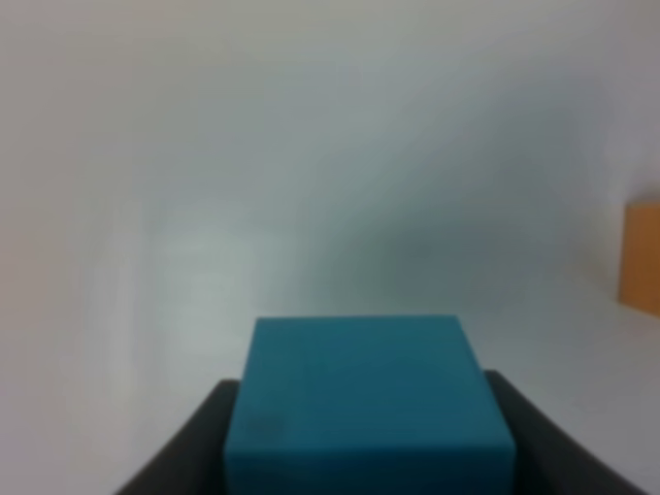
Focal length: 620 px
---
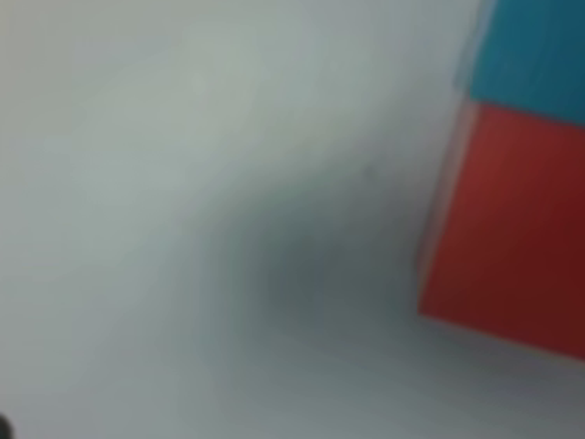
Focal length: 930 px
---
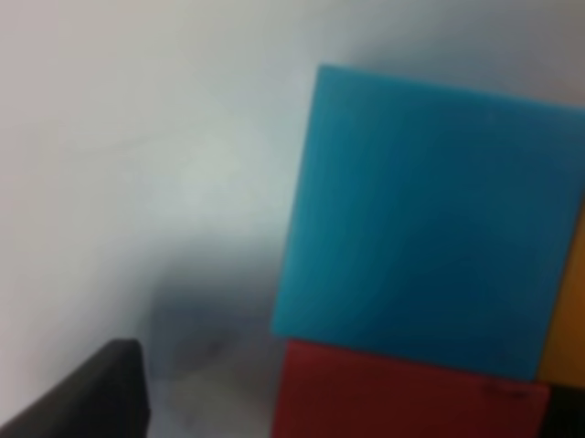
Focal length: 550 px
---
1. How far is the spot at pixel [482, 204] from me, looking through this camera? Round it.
~0.08 meters
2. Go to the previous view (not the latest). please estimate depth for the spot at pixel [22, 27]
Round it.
~0.22 meters
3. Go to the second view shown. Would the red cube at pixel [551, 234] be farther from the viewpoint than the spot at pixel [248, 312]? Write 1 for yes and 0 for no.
0
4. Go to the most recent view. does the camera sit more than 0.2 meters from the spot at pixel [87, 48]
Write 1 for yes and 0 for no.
0
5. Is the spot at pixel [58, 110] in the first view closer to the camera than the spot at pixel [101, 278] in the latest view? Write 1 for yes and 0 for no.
0
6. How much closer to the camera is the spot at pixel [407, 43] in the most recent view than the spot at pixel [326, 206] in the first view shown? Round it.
0.14 meters
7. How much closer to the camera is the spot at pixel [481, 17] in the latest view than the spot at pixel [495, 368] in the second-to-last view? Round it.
0.10 meters
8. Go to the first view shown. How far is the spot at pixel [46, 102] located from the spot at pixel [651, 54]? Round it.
~0.24 meters
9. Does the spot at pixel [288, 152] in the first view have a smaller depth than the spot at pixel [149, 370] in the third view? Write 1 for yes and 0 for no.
0
